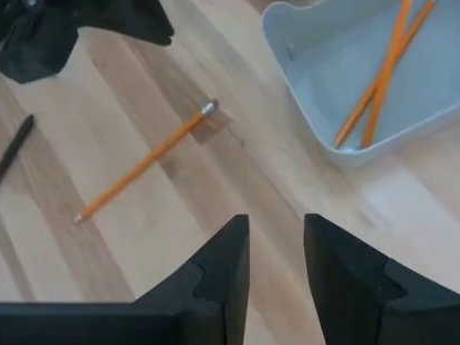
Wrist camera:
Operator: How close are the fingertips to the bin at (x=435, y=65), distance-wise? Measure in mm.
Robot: 282 mm
